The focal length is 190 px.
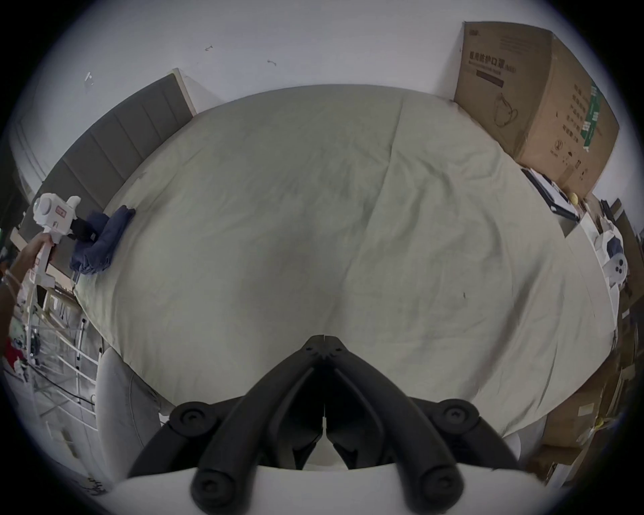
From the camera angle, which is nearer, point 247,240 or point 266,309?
point 266,309

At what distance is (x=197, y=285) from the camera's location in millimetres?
206

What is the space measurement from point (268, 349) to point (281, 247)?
0.378 feet

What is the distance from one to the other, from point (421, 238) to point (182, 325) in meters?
0.308

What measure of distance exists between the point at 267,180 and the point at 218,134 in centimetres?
37.3

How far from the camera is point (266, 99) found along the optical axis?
0.614 meters

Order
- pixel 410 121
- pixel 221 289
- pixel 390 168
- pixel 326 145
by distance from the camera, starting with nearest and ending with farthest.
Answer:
pixel 221 289 → pixel 390 168 → pixel 326 145 → pixel 410 121

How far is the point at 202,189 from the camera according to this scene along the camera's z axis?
305 millimetres

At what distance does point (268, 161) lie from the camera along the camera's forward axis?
31.8 centimetres

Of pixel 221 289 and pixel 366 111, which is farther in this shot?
pixel 366 111

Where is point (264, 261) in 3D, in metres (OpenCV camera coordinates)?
(-0.067, 0.004, 0.214)

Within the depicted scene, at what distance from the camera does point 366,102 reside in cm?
46.9

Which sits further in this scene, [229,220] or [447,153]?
[447,153]

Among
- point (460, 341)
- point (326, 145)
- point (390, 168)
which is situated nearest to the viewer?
point (460, 341)

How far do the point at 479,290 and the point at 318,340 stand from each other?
200 mm

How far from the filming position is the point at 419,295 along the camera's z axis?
17.8 cm

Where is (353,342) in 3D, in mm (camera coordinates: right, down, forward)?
(29, 78, 164)

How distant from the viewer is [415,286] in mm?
183

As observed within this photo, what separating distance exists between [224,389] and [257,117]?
2.182 ft

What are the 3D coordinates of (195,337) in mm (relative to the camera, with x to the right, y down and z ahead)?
(-143, 90, 174)

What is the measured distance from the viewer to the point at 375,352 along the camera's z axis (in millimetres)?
157

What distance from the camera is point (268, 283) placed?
0.200m

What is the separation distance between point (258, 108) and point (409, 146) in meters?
0.563
